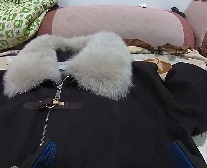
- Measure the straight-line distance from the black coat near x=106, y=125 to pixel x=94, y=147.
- That's roughly 1.7 in.
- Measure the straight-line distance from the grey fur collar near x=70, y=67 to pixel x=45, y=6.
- That's roughly 19.3 in.
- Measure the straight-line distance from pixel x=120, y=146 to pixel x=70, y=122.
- That's roughly 3.6 in.
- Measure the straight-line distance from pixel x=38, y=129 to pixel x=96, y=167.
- That's roughly 4.8 in.
